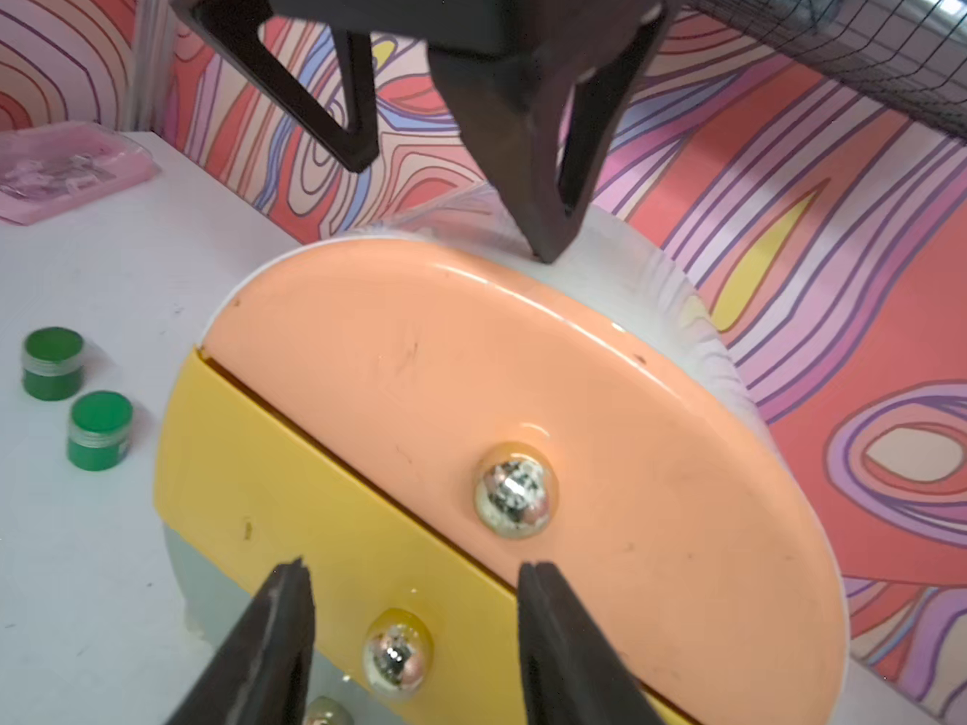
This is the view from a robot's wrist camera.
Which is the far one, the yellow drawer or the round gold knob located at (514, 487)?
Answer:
The yellow drawer.
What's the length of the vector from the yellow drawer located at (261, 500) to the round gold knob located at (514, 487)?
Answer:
Approximately 9 cm.
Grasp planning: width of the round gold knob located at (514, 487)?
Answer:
Approximately 2 cm.
